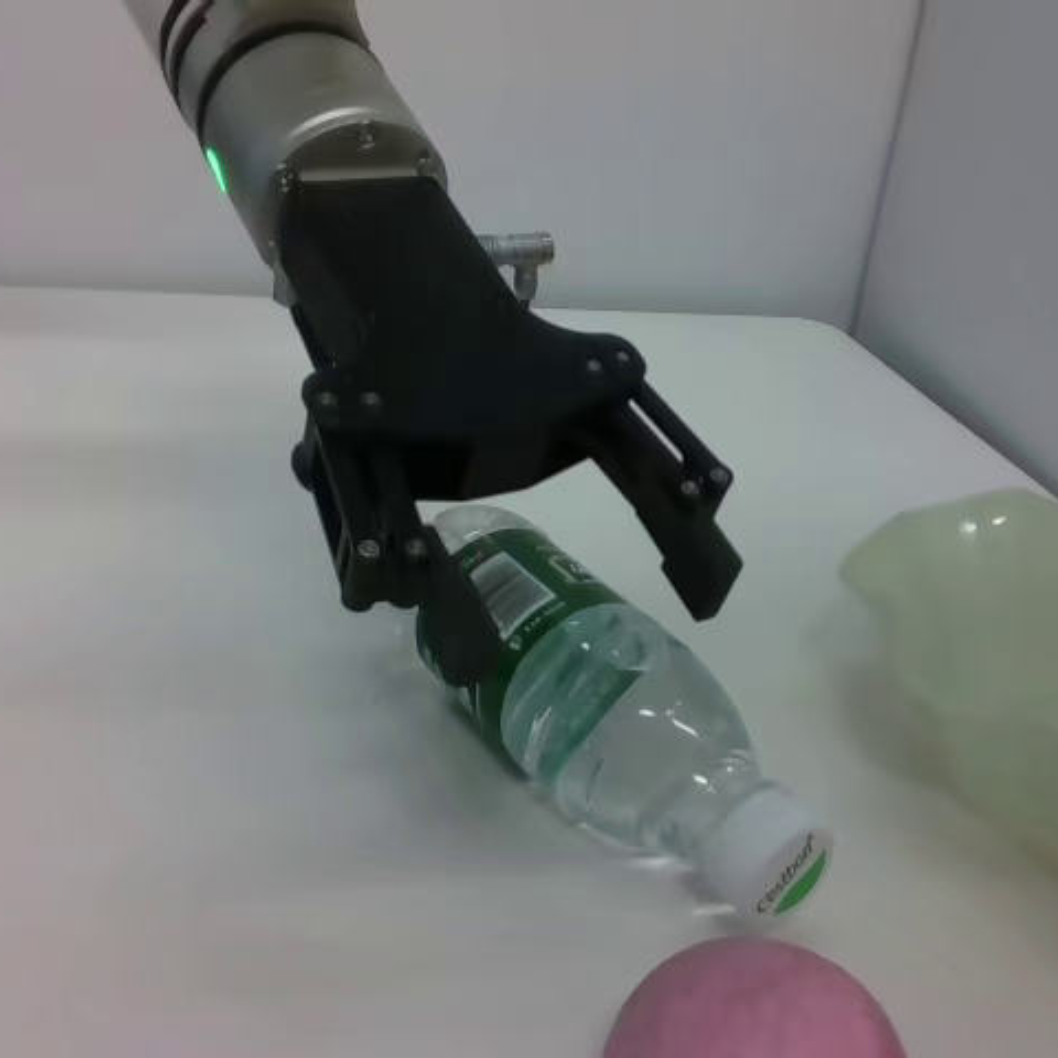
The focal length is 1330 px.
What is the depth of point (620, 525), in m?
0.588
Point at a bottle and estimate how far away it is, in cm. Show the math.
Position in the image: (598, 704)
Opposite edges: (542, 786), (682, 646)
Apparent size = √((682 - 542)² + (786 - 646)²) = 198 px
Actual size ≈ 5.8 cm
Distance = focal length × actual size / apparent size = 1330 × 5.8 / 198 = 39.0 cm
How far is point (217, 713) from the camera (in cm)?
42.9
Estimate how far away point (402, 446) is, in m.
0.311
